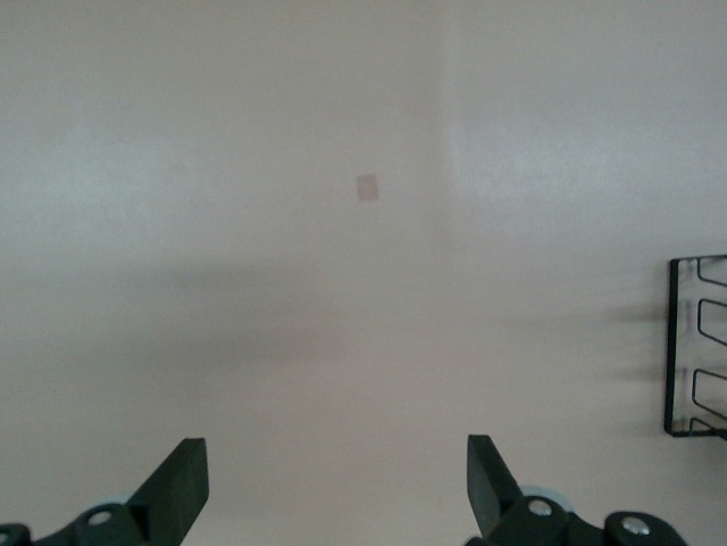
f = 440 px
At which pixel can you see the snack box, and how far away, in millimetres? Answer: I can't answer that: there isn't a snack box in the photo.
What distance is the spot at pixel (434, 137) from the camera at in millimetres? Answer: about 509 millimetres
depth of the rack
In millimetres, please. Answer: about 539 millimetres
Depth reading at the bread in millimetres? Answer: The camera can't see the bread from here.
